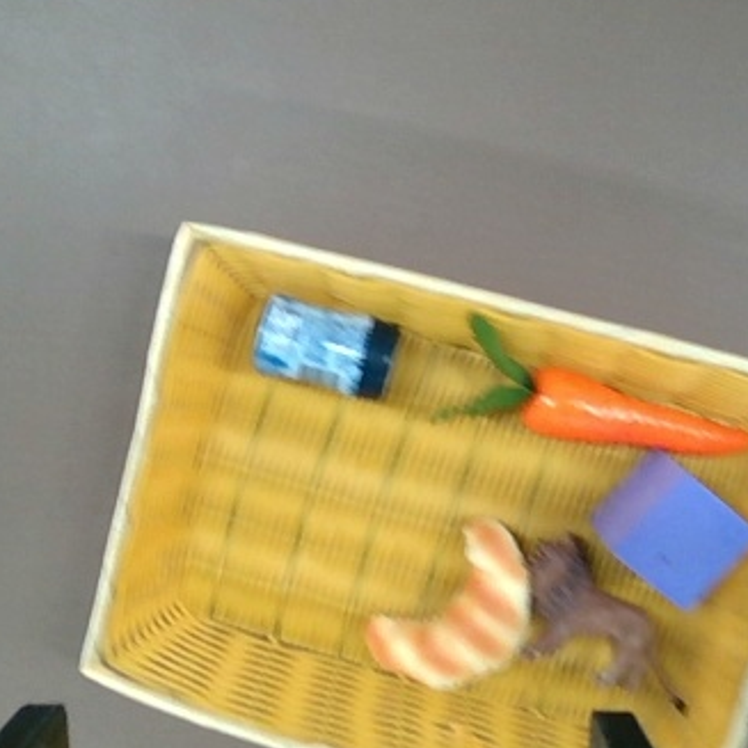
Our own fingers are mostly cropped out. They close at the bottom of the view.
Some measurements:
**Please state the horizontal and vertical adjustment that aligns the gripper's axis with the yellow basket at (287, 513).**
The gripper should go 2.2 inches to the left and 2.1 inches down.

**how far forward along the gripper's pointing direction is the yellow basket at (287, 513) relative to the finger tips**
Estimated 15.8 inches.

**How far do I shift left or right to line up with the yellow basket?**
My estimate is 2.2 inches to the left.

